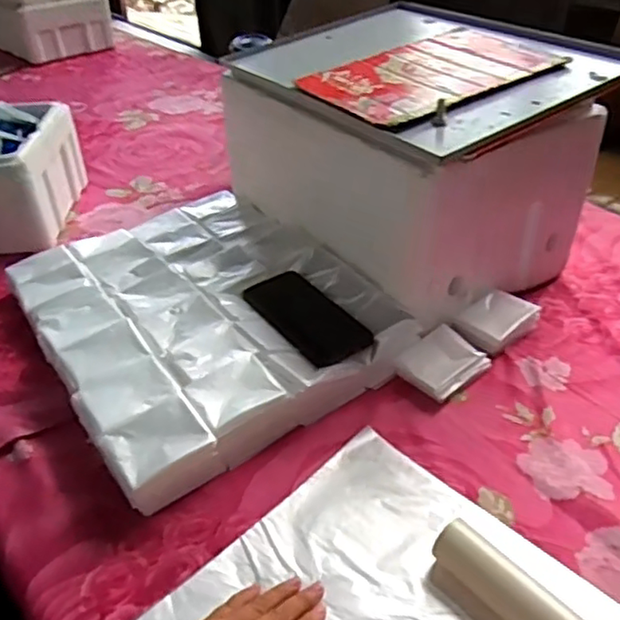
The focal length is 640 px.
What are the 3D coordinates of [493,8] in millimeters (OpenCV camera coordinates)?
(621, -1019, 2159)

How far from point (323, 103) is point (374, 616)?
0.53 m

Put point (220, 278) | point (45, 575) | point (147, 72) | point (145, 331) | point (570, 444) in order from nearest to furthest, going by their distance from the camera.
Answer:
point (45, 575), point (570, 444), point (145, 331), point (220, 278), point (147, 72)

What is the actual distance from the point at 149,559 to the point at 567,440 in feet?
1.36

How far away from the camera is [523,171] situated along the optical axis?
0.71 meters

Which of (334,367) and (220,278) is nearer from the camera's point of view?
(334,367)

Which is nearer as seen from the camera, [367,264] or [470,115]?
[470,115]

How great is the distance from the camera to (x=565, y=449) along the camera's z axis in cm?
62.8

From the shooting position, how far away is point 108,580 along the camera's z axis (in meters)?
0.54

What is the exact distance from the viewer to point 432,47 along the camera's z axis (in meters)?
0.82

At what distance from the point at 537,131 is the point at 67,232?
2.379ft

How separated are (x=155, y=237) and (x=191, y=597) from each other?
0.54 m

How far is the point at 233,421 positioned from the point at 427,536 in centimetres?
20.2

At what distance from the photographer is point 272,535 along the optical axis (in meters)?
0.56

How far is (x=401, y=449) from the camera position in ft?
2.08

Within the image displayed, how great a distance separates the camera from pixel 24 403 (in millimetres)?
700

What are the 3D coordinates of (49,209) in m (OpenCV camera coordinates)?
(-0.409, -0.157, 1.005)

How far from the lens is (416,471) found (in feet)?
2.01

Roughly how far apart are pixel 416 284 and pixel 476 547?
0.30 metres

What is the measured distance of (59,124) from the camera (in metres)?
1.05

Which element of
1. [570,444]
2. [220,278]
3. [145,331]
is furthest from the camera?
[220,278]

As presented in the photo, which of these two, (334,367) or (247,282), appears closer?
(334,367)

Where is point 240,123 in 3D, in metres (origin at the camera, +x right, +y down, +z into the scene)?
(-0.099, -0.266, 0.908)
